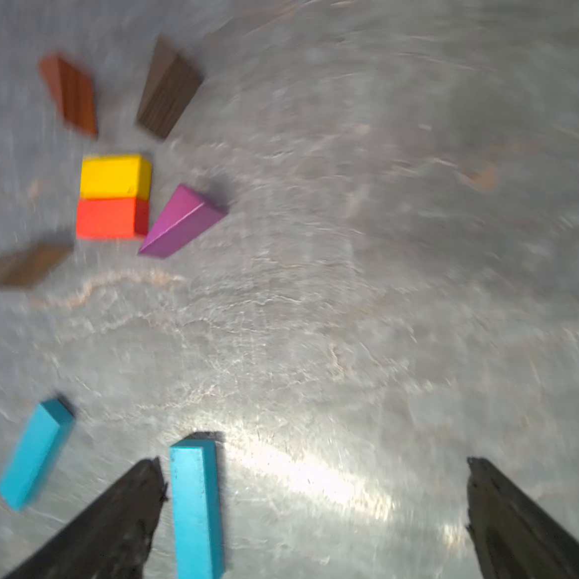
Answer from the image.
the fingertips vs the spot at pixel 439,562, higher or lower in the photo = Higher
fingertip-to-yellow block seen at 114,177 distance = 266 mm
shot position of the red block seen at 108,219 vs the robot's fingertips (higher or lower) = Higher
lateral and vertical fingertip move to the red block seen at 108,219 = Left 159 mm, then up 18 mm
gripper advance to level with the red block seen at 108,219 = 197 mm
